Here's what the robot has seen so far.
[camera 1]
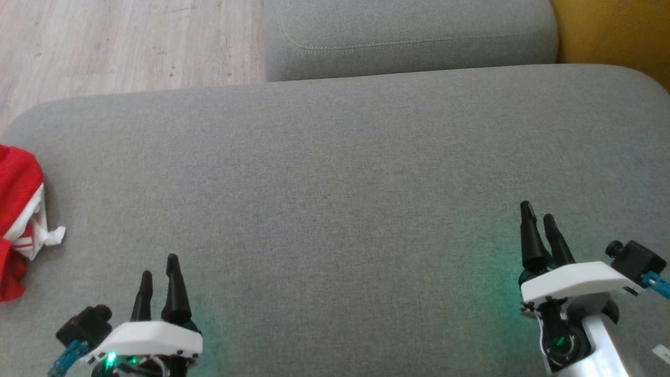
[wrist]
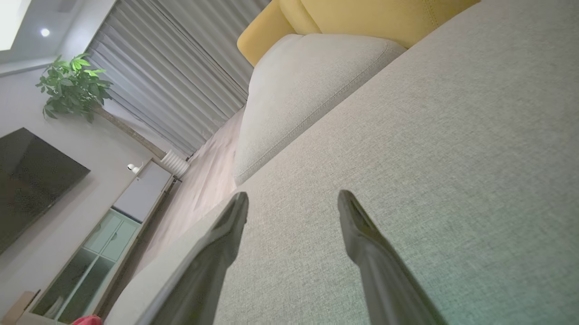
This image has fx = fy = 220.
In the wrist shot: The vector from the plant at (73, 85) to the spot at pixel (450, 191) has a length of 369.1 centimeters.
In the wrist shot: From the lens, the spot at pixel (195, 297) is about 6.2 centimeters away.
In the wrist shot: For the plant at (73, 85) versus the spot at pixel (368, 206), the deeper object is the plant at (73, 85).
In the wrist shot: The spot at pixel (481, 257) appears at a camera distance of 11.9 centimeters.
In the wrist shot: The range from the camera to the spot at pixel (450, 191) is 15.1 centimeters.
